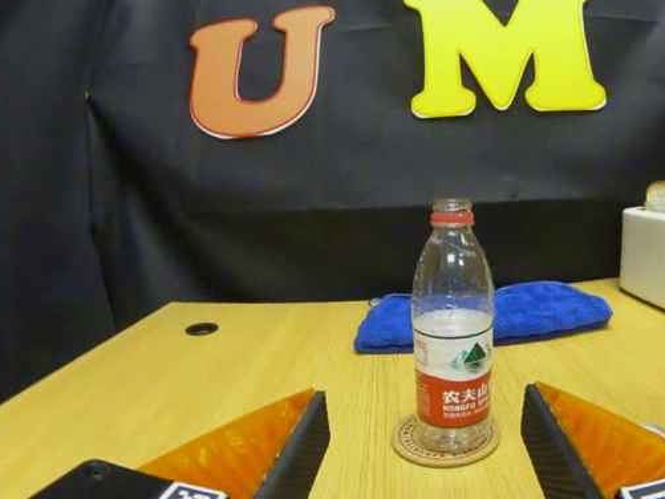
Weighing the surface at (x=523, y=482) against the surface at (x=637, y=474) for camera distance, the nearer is the surface at (x=637, y=474).
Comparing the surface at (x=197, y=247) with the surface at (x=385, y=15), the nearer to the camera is the surface at (x=385, y=15).
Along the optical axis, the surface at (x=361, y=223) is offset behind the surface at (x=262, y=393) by 27.4 cm.
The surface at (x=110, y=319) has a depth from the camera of 78.0 cm.
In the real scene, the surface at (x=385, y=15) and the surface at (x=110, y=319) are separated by 84.8 cm, point to point.
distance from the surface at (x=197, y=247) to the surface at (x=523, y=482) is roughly 69.1 cm
